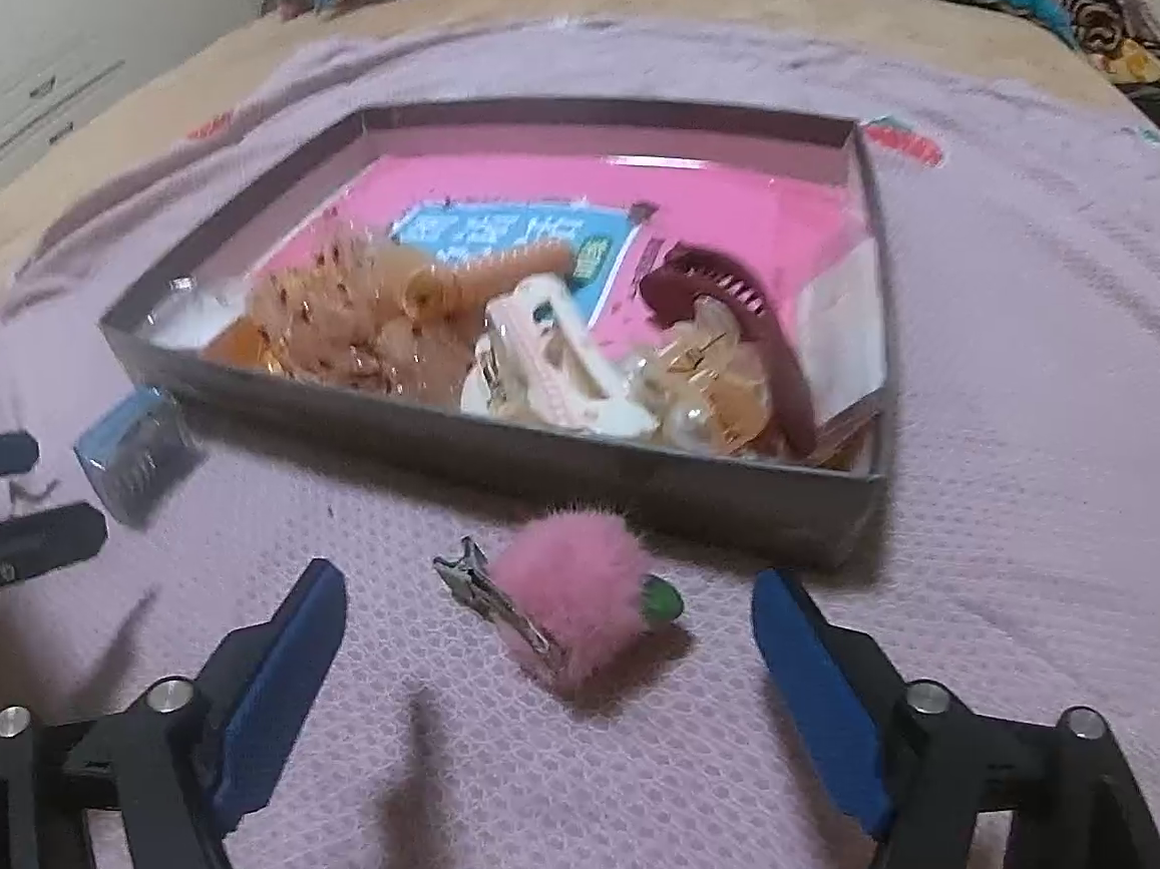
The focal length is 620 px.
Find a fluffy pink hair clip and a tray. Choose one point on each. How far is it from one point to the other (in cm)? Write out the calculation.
Fluffy pink hair clip: at (567, 595), depth ≈ 12.4 cm
Tray: at (796, 514), depth ≈ 13.7 cm
Gap in the image plane ≈ 5.7 cm
Depth gap = 13.7 - 12.4 = 1.3 cm
Total distance = √(gap in the image plane² + depth gap²) = √(5.7² + 1.3²) = 5.8 cm
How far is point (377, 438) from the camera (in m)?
0.18
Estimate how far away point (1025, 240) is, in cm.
22.3
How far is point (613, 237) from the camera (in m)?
0.26
